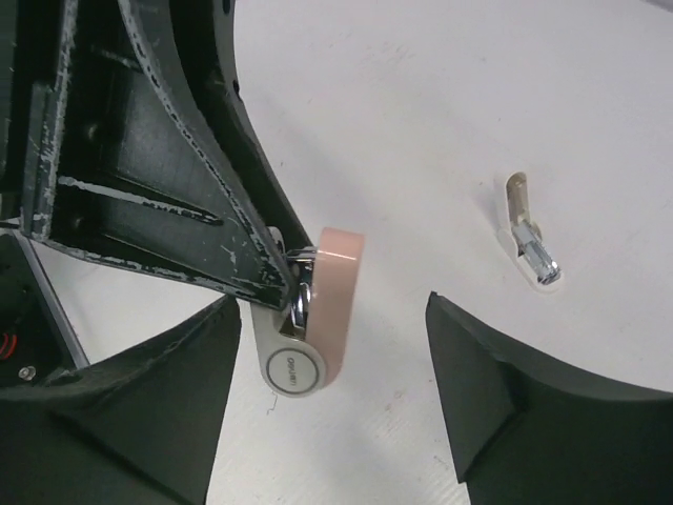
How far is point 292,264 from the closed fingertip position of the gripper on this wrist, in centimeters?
2.1

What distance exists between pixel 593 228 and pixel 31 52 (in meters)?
0.40

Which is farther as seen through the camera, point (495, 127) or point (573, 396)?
point (495, 127)

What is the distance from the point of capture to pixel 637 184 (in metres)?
0.37

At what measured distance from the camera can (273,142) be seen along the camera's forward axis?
46.1 centimetres

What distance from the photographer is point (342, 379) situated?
34.1 cm

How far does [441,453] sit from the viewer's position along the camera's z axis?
12.05 inches

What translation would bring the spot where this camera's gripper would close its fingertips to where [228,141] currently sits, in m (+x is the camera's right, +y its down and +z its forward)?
(-0.041, -0.061, 0.007)

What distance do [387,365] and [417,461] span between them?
0.244ft

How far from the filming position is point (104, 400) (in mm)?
62

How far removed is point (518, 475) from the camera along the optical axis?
0.253 feet

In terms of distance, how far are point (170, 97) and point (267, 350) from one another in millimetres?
93

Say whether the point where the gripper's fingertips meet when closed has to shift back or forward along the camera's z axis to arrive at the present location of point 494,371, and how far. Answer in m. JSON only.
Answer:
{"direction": "back", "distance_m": 0.062}

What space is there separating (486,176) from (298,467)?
1.019ft

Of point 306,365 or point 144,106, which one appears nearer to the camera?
point 144,106

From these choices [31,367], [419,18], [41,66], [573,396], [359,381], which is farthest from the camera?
[419,18]

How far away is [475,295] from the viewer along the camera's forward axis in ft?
1.15

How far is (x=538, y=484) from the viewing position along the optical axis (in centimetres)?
7.2

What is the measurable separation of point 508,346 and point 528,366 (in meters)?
0.01

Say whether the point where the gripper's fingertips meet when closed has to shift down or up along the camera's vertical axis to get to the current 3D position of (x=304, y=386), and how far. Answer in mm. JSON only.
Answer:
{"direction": "down", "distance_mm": 33}

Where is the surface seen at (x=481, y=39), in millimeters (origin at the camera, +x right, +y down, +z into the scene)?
(167, -252, 474)

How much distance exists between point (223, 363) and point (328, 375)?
0.154 ft

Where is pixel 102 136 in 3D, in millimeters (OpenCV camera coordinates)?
(-76, -38, 130)

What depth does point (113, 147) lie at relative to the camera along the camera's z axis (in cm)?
13.1

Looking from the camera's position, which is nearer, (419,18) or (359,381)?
(359,381)

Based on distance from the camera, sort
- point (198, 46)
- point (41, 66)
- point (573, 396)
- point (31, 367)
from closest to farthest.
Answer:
point (573, 396) < point (41, 66) < point (198, 46) < point (31, 367)

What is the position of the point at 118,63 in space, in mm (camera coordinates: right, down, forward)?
(-66, -58, 122)
